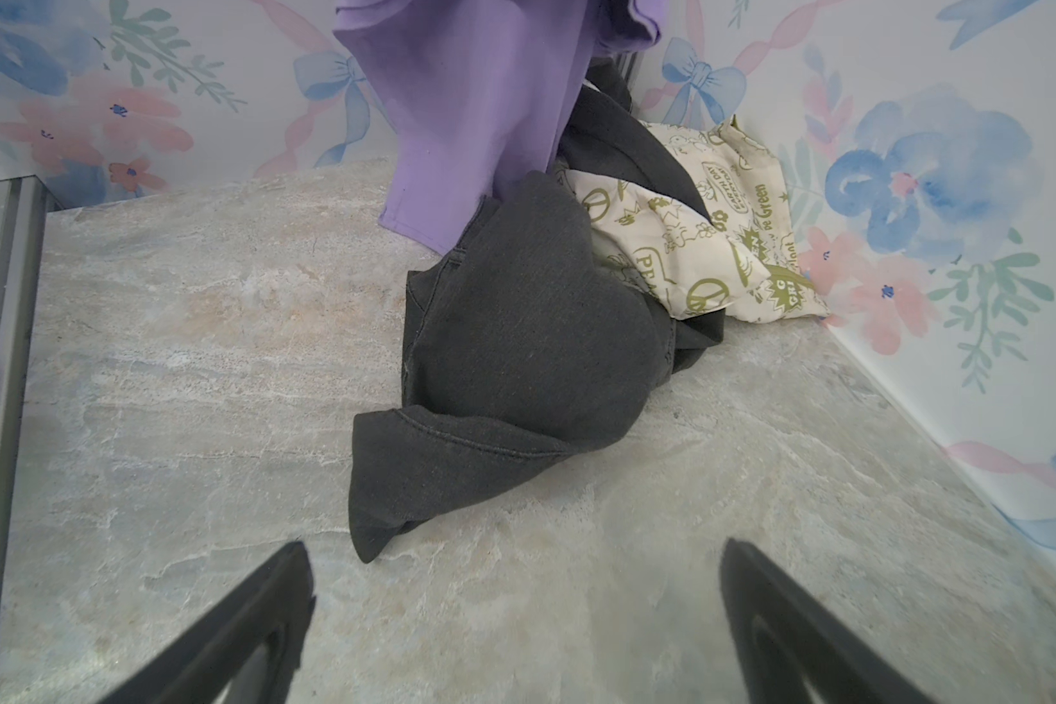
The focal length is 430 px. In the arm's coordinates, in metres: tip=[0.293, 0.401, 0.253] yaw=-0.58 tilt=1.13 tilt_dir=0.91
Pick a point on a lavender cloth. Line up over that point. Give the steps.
Lavender cloth: at (476, 20)
Going straight down, the gripper lands at: (457, 635)
Error right in the picture: about -0.022 m, after correcting for the viewing angle (in raw pixels, the point is right of the landing spot)
Error up in the picture: about 0.260 m
Picture right, in the arm's axes = (cos(yaw), sin(yaw)) = (cos(-0.58), sin(-0.58)) = (0.836, -0.548)
Picture up, in the arm's axes = (-sin(yaw), cos(yaw)) = (0.548, 0.836)
Move = error right * picture right + error up * picture up = -0.022 * (0.836, -0.548) + 0.260 * (0.548, 0.836) = (0.124, 0.229) m
New position = tip + move = (0.293, 0.401) + (0.124, 0.229) = (0.417, 0.630) m
Length of the move = sqrt(0.124^2 + 0.229^2) = 0.260 m
Lined up already (within 0.02 m)? 0.260 >= 0.02, so no
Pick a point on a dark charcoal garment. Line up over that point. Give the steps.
Dark charcoal garment: at (502, 336)
Going straight down, the gripper lands at: (457, 635)
Error right in the picture: about 0.011 m
Error up in the picture: about 0.144 m
Picture right, in the arm's axes = (cos(yaw), sin(yaw)) = (cos(-0.58), sin(-0.58)) = (0.836, -0.548)
Picture up, in the arm's axes = (-sin(yaw), cos(yaw)) = (0.548, 0.836)
Move = error right * picture right + error up * picture up = 0.011 * (0.836, -0.548) + 0.144 * (0.548, 0.836) = (0.088, 0.114) m
New position = tip + move = (0.293, 0.401) + (0.088, 0.114) = (0.381, 0.515) m
Length of the move = sqrt(0.088^2 + 0.114^2) = 0.144 m
Lined up already (within 0.02 m)? 0.144 >= 0.02, so no
